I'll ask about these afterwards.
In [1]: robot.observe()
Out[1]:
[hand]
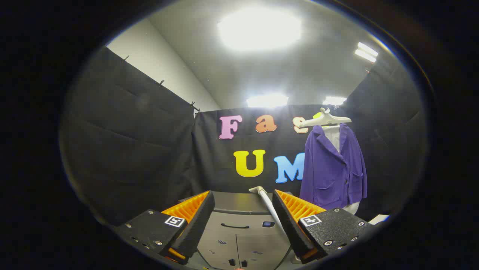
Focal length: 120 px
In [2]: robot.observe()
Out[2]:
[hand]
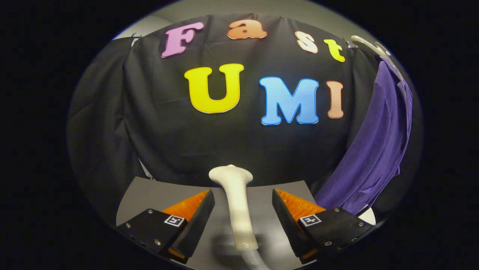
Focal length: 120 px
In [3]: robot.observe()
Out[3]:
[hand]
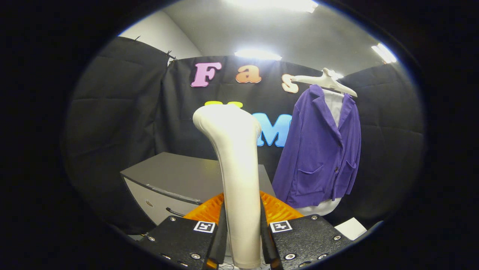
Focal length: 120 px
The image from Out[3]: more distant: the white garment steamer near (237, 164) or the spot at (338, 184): spot at (338, 184)
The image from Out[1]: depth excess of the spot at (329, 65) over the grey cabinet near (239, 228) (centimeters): 119
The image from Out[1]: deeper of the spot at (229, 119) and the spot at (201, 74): spot at (201, 74)
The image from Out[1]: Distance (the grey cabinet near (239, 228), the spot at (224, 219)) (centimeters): 8
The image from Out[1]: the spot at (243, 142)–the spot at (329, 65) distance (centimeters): 254
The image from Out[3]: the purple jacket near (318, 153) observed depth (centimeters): 42
